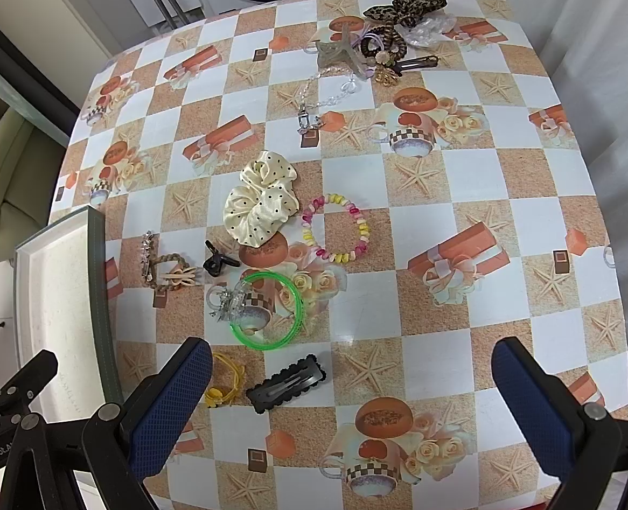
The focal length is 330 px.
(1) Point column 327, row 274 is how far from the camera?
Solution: 32.3 cm
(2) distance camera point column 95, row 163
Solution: 42.8 cm
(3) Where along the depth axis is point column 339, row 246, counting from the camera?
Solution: 32.8 cm
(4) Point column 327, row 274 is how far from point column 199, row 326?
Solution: 14.8 cm
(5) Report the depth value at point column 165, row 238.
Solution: 36.7 cm
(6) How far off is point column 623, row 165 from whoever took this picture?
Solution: 36.6 cm
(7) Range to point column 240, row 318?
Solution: 32.7 cm
